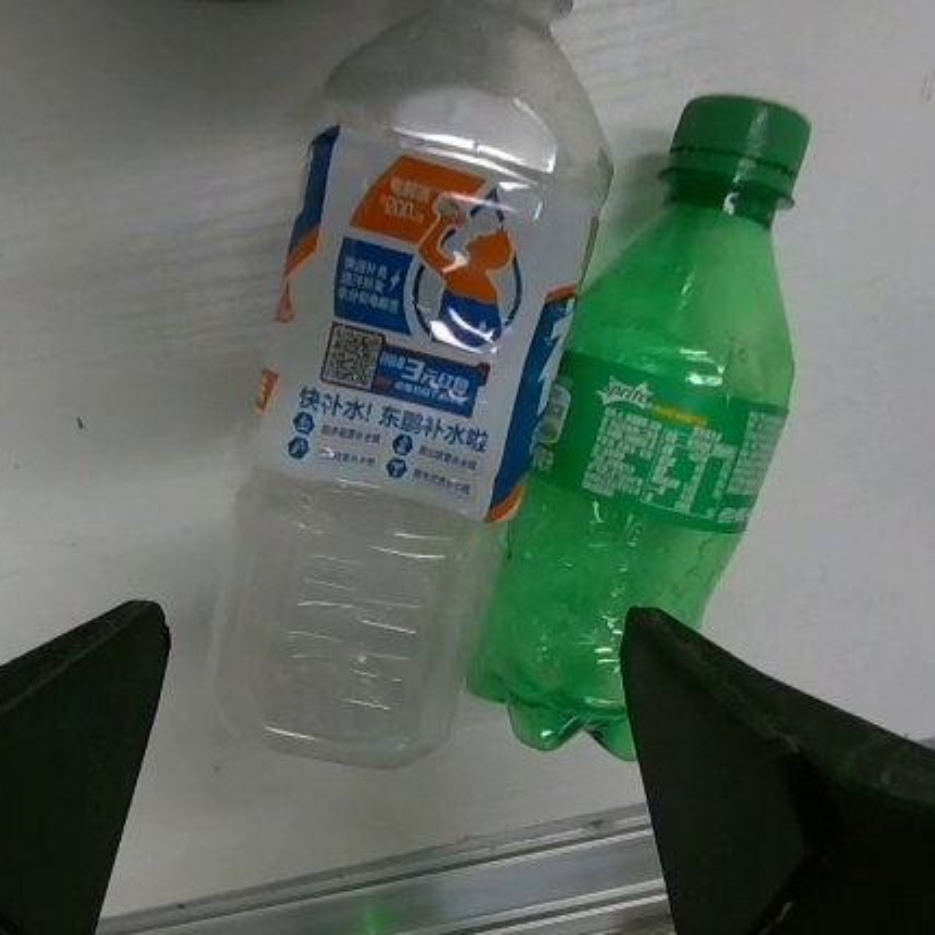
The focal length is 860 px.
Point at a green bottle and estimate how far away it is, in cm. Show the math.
Pixel: (664, 467)
Opposite edges: (563, 744), (763, 99)
Apparent size = √((763 - 563)² + (744 - 99)²) = 675 px
True size ≈ 15.9 cm
Depth = focal length × true size / apparent size = 860 × 15.9 / 675 = 20.3 cm
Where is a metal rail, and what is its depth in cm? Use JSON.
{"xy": [393, 901], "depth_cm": 29.7}
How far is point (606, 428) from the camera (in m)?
0.19
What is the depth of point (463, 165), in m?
0.17
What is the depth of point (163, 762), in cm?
26.7
